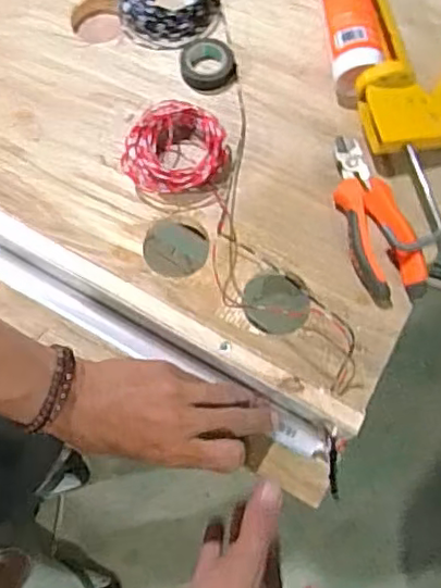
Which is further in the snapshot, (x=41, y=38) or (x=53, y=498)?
(x=53, y=498)

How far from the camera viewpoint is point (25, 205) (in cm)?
58.9

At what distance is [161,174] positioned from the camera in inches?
22.54

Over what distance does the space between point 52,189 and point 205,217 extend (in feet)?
0.472

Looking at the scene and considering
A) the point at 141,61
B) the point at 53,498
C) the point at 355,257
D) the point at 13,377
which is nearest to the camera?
the point at 13,377

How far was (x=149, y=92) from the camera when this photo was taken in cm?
63.4

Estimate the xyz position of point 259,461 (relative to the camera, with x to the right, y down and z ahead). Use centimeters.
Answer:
(2.9, 12.7, 52.1)

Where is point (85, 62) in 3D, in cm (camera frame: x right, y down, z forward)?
(-13.8, -23.7, 64.7)

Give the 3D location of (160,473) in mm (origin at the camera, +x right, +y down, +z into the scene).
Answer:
(-126, 368, 1392)

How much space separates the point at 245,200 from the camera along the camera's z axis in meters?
0.592

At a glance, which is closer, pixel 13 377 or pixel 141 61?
pixel 13 377

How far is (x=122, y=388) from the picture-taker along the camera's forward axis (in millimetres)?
464

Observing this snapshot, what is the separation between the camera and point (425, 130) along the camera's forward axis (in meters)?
0.577

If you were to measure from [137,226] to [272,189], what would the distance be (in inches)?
5.04

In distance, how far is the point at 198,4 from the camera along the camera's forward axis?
25.30 inches

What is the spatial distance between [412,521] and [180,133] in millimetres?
1033

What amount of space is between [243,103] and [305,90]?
0.063m

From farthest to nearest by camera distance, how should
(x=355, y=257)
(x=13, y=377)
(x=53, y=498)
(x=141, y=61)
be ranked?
(x=53, y=498)
(x=141, y=61)
(x=355, y=257)
(x=13, y=377)

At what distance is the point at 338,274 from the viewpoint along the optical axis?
0.569m

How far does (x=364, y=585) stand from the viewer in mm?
1339

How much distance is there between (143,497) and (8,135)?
0.949 m

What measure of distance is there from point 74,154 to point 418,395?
948 millimetres

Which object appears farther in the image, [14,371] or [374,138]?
[374,138]
